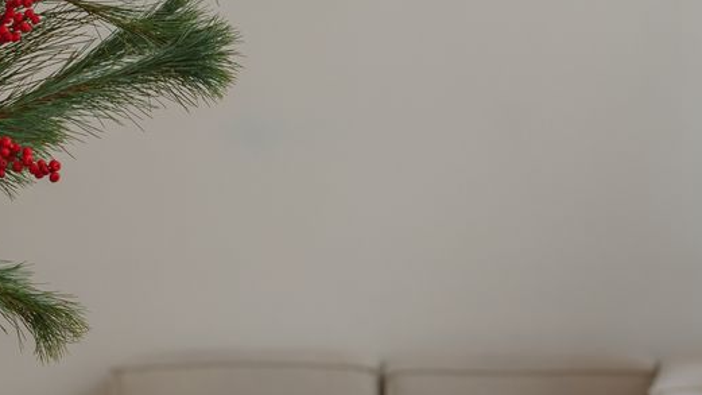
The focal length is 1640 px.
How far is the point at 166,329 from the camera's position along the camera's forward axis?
6.20 meters

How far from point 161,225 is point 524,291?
1.39 metres

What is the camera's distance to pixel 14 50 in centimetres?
108

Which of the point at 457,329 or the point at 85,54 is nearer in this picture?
the point at 85,54

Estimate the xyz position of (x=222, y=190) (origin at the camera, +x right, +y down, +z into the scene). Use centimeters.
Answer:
(-48, -3, 620)

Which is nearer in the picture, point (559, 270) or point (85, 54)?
point (85, 54)

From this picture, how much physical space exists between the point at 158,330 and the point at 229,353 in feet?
1.16

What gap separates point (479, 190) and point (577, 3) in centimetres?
77

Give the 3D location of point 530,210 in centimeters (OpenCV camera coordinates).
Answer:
(66, 5, 612)

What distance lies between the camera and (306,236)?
6.17m

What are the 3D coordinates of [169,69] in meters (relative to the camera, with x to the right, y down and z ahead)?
(-0.12, -0.09, 1.12)

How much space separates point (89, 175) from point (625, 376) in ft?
6.97

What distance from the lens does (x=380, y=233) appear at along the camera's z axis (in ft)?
20.2

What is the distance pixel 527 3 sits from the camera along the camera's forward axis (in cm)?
612

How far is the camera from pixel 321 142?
20.3ft

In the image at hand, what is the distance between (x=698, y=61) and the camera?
6.06 m

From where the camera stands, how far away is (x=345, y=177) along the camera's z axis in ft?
20.3

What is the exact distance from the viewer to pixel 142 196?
20.4 ft

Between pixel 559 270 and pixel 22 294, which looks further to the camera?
pixel 559 270

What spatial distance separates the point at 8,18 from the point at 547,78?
521 cm

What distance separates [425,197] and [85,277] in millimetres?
1327
